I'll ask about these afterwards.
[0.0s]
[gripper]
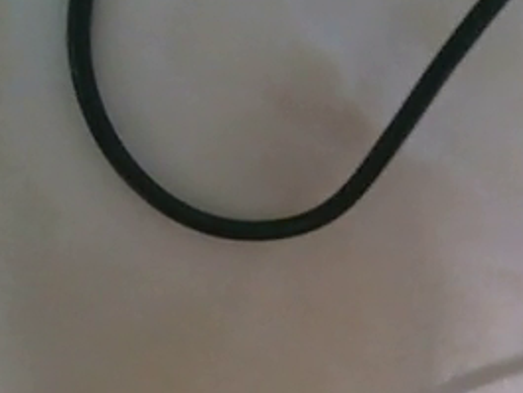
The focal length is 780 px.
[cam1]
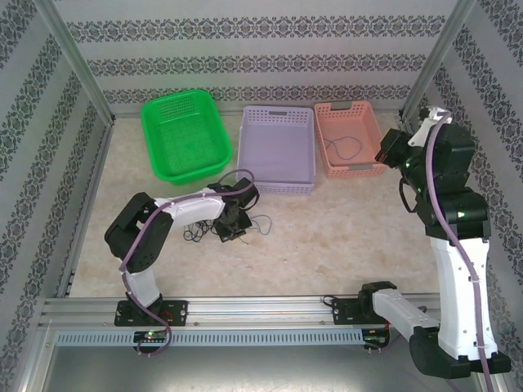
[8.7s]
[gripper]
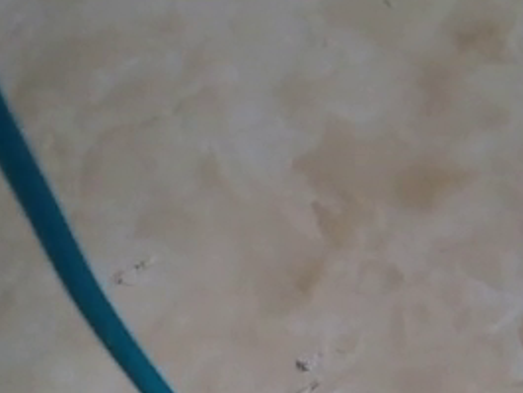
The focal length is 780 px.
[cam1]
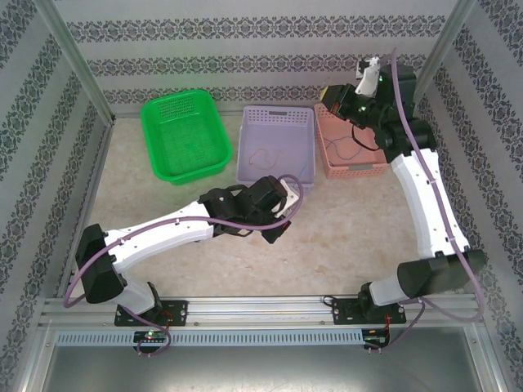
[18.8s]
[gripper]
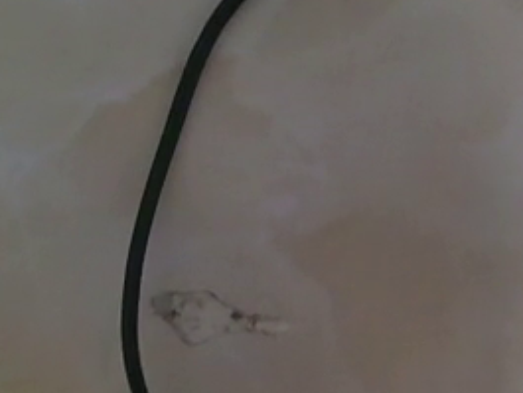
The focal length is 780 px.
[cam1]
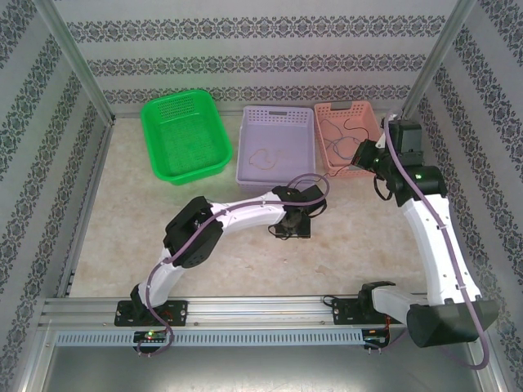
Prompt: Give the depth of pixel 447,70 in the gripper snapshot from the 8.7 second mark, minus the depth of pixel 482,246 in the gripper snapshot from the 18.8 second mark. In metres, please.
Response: 0.225

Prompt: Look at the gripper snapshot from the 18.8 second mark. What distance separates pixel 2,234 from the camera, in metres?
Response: 0.092

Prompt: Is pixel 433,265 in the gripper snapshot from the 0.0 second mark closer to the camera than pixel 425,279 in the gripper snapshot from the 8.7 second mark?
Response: yep

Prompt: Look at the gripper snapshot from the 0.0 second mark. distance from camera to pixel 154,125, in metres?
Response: 0.068

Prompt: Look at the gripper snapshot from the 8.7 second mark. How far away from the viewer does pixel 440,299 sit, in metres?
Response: 0.293

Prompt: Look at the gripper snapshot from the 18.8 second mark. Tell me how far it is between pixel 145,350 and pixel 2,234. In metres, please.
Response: 0.022

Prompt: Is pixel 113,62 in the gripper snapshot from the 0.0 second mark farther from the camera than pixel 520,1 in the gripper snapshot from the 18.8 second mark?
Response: nope

